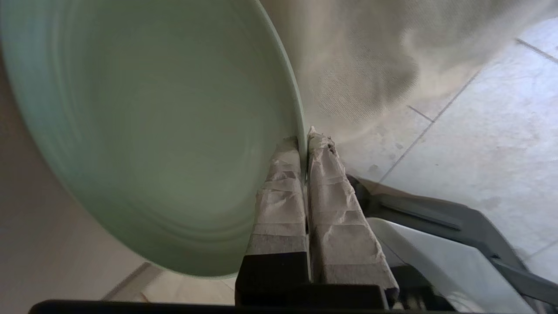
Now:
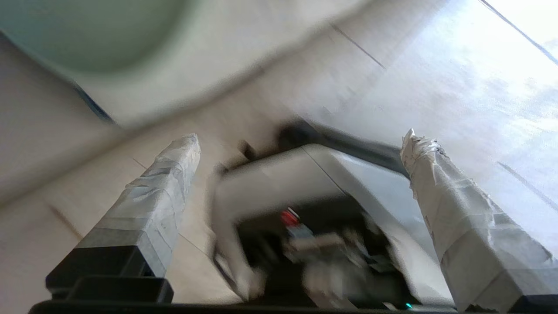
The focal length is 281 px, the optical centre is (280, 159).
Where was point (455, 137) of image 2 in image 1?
[525, 192]
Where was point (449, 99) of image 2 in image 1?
[513, 152]
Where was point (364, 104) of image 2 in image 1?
[415, 159]
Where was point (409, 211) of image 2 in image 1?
[482, 287]
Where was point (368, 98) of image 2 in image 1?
[419, 154]
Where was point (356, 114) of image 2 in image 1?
[408, 169]
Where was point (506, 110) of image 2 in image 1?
out of view
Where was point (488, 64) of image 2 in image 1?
out of view
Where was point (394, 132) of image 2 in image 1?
[452, 187]
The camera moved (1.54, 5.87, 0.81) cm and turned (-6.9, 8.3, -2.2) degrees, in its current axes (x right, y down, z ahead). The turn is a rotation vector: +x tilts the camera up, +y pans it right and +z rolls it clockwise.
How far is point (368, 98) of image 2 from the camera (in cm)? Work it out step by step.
In image 1: (419, 154)
Lens distortion: small
With the camera's turn undone = (419, 154) rotated by (6.9, -8.3, 2.2) degrees = (373, 125)
Disparity in y = 125 - 98 = 27 px
Pixels from centre = 125 - 159 = -34 px
Depth = (focal length × move down - pixels from centre × move ahead) / disparity = (281 × 5.87 - (-34) × 0.81) / 27 = (1649.47 - (-27.54)) / 27 = 1677.01 / 27 = 62.1 cm
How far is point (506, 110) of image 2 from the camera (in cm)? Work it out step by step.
In image 1: out of view, so can't triangulate
Estimated depth ≈ 54.0 cm
